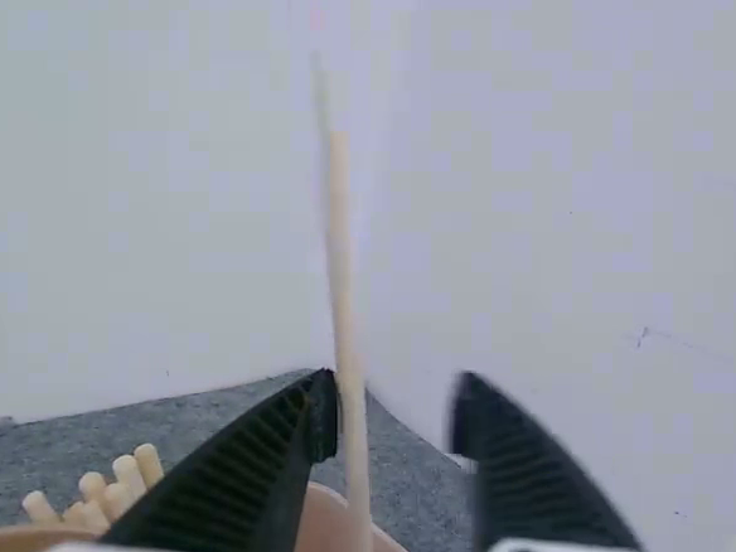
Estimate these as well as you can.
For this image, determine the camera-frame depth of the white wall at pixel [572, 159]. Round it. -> 16 inches
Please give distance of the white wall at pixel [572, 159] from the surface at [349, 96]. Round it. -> 8 inches
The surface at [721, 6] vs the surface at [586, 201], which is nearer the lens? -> the surface at [721, 6]
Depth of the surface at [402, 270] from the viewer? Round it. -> 21 inches
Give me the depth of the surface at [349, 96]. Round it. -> 20 inches
